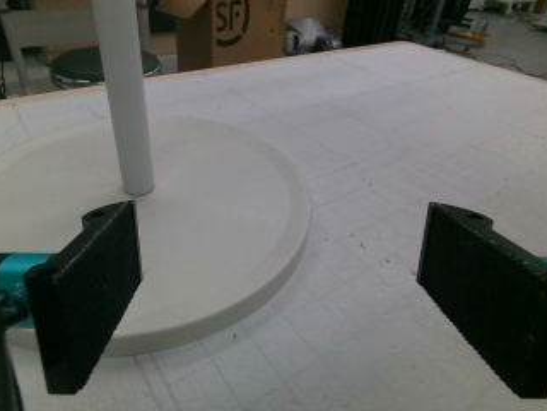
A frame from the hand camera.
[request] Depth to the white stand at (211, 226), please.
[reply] 20.5 cm.
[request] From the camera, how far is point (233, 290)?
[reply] 17.2 cm.
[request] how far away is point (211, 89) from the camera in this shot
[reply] 39.4 cm.
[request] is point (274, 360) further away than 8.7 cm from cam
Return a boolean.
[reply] True
